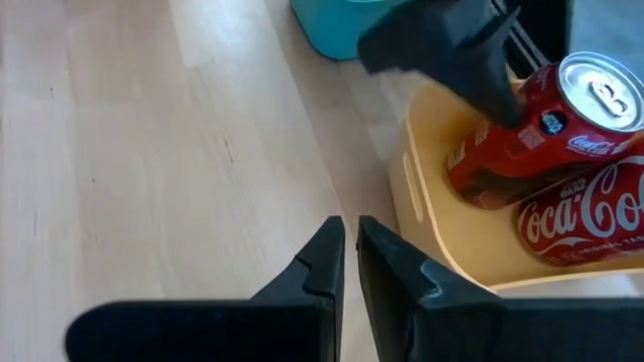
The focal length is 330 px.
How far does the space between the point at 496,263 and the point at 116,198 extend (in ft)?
0.983

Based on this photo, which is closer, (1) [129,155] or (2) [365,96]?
(1) [129,155]

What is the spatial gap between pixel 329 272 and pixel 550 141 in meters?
0.186

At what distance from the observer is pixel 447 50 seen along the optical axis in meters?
0.150

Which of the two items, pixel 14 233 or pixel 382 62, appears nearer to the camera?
pixel 382 62

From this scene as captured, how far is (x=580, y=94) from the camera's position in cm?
18.1

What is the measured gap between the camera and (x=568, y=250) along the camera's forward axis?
234 mm

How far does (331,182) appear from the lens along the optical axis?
10.70 inches

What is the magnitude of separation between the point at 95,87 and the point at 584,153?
364mm

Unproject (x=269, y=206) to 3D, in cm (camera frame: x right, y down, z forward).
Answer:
(-4.2, 2.0, 25.6)

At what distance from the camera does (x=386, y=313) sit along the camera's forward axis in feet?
0.253

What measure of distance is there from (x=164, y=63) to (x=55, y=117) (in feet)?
0.318

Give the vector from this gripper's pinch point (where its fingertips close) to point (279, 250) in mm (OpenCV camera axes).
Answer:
(-43, 33, 135)

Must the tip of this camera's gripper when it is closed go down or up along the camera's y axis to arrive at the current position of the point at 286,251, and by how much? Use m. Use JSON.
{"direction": "down", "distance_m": 0.034}

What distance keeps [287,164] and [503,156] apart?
161 millimetres

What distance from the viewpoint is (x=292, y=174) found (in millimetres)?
270

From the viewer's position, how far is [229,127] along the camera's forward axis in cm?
28.0

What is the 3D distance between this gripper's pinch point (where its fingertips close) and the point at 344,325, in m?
0.147

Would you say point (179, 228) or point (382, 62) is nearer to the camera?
point (382, 62)

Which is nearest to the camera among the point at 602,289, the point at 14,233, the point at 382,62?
the point at 382,62

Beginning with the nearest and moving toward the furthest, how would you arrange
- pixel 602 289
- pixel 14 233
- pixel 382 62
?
pixel 382 62 → pixel 14 233 → pixel 602 289

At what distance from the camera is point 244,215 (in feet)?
0.822

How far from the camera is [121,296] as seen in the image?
8.55 inches

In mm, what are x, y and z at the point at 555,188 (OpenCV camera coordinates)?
(169, 5, 235)

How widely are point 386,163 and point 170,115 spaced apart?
0.624 ft

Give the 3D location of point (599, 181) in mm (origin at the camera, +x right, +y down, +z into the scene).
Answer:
(172, 0, 202)

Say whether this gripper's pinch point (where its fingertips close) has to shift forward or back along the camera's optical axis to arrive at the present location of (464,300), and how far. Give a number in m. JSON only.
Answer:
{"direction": "back", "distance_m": 0.052}
